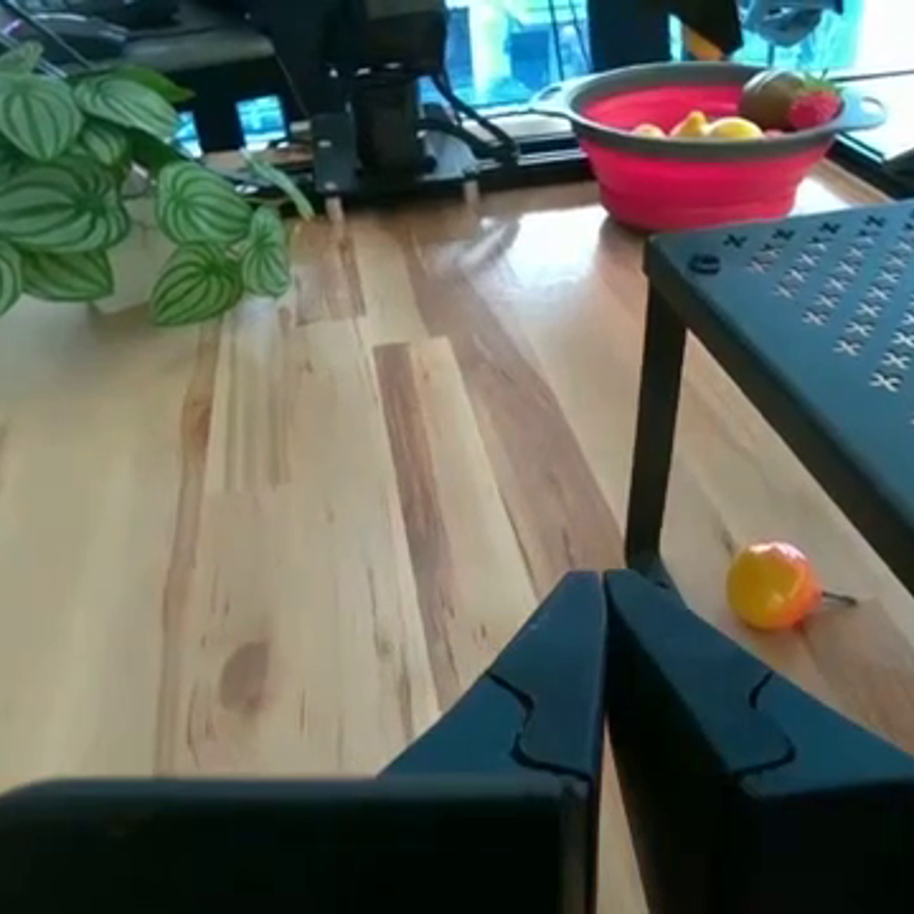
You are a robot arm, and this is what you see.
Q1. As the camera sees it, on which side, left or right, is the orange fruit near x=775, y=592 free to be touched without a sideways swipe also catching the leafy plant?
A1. right

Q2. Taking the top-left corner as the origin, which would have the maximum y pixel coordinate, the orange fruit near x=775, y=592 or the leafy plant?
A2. the orange fruit

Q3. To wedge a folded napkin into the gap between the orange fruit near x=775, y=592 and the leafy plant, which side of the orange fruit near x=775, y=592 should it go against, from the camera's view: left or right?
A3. left

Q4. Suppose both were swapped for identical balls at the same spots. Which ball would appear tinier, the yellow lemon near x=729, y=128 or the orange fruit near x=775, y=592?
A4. the yellow lemon

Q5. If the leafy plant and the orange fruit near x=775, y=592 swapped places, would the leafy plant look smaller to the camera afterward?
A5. no

